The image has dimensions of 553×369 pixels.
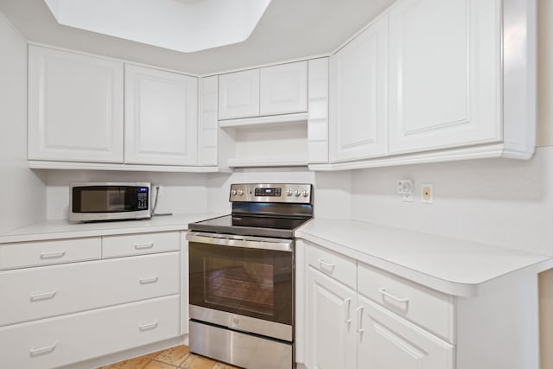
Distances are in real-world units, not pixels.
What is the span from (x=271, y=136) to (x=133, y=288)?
4.92ft

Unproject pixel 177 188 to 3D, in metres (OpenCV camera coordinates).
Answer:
(-0.89, 0.04, 2.36)

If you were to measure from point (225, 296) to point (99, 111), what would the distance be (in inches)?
60.2

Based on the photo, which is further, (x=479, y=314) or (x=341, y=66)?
(x=341, y=66)

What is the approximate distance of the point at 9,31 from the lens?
4.86 ft

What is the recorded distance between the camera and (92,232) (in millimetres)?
1575

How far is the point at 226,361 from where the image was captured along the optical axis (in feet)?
5.48

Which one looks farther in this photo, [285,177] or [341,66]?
[285,177]

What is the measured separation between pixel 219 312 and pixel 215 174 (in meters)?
1.18

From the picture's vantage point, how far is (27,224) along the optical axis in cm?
168

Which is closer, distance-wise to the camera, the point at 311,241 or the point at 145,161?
the point at 311,241

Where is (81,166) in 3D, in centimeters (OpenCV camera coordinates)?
(-134, -12, 180)

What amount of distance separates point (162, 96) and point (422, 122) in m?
1.81

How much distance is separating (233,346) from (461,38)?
194cm

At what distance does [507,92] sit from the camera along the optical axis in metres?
0.86

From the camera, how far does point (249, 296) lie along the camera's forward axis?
1.61 metres

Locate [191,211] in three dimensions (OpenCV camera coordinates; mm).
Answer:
(-781, 246, 2412)

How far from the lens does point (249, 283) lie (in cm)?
160

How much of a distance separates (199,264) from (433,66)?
1660 millimetres

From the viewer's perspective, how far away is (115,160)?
74.4 inches

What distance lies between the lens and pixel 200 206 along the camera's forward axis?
7.97 feet

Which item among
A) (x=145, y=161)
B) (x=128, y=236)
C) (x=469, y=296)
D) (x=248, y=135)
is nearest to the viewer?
(x=469, y=296)

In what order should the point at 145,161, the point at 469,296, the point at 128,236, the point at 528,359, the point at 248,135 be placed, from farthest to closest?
the point at 248,135 → the point at 145,161 → the point at 128,236 → the point at 528,359 → the point at 469,296
